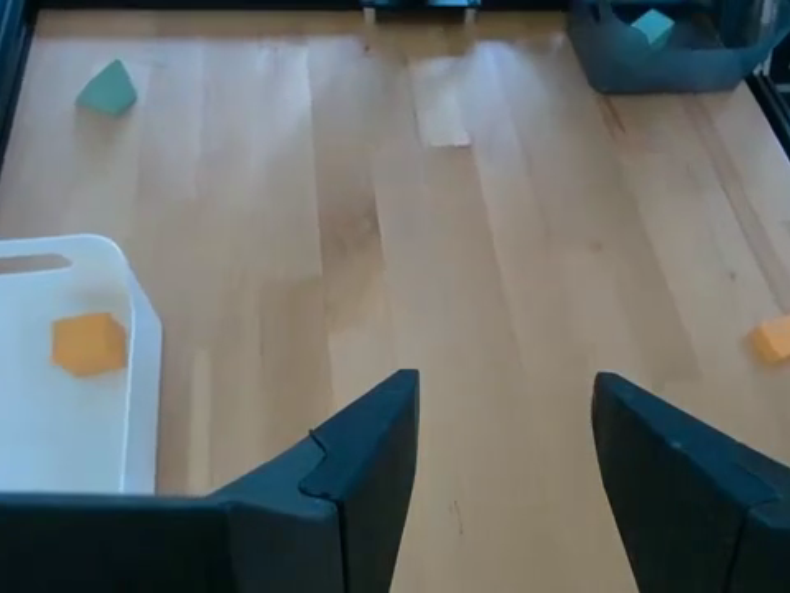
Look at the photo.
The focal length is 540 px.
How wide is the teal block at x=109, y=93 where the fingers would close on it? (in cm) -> approx. 4.4 centimeters
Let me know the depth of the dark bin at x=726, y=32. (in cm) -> approx. 60.3 centimeters
